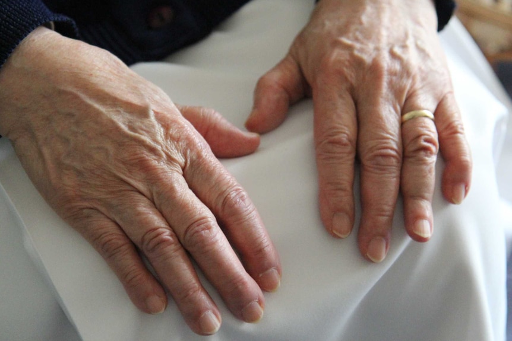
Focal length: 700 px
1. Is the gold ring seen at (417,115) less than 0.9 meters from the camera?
yes
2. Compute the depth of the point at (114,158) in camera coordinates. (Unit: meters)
approx. 0.386 meters
